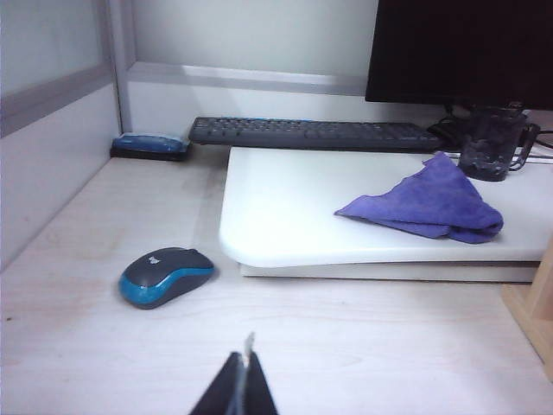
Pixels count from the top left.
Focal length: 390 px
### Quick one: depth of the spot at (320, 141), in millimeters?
about 675mm

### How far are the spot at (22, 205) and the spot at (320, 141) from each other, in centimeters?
about 43.9cm

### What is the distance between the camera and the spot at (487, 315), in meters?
about 0.403m

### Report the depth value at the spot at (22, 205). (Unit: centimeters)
about 43.6cm

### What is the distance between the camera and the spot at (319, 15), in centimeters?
about 73.6cm

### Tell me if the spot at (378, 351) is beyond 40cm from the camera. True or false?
false

